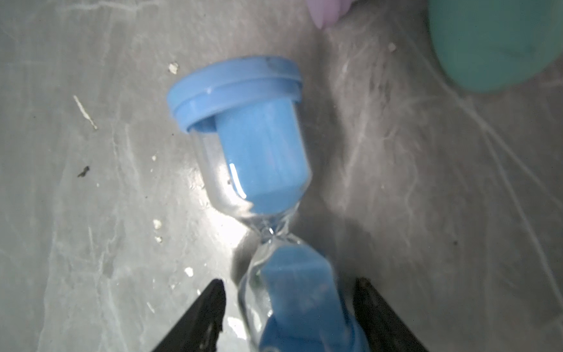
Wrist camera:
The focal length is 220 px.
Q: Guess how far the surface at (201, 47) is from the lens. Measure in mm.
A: around 94 millimeters
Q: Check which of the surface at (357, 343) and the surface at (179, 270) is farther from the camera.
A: the surface at (179, 270)
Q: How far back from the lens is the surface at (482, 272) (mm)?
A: around 94 millimeters
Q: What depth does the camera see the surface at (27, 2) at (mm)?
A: around 101 millimeters
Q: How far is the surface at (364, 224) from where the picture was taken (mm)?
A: around 97 millimeters
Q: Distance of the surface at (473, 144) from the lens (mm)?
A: around 87 millimeters
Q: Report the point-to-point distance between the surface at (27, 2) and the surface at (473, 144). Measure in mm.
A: around 212 millimeters
